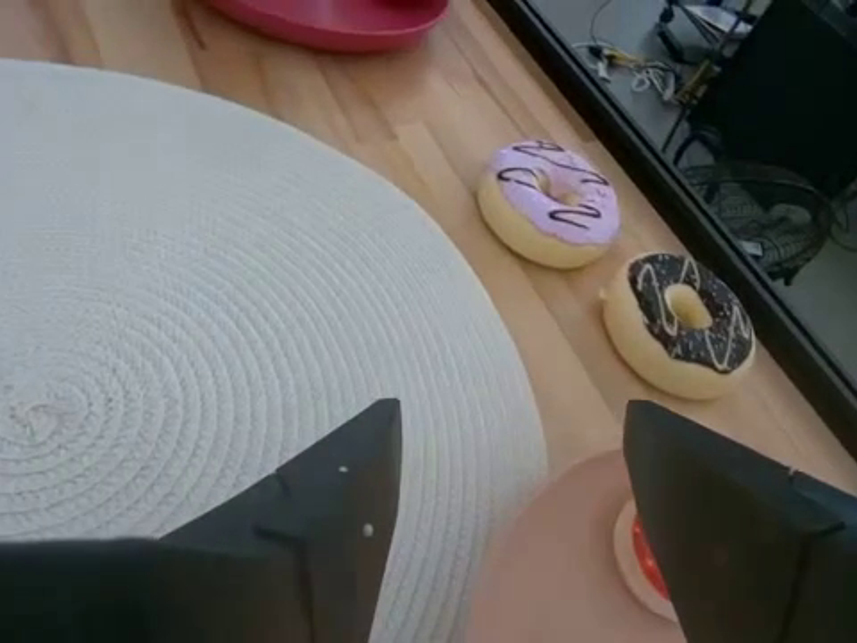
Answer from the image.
Tool tip moves 50 centimetres along its heading. Still short of the purple donut seen at (x=552, y=197) afterwards? Answer: no
Gripper frame: the purple donut seen at (x=552, y=197)'s up/down offset from the tool axis? Roughly is fine. Don't use digits. Answer: one centimetre up
In which direction and by how much should the end effector translate sideways to align with the purple donut seen at (x=552, y=197)? Roughly is fine. Don't use digits. Answer: four centimetres right
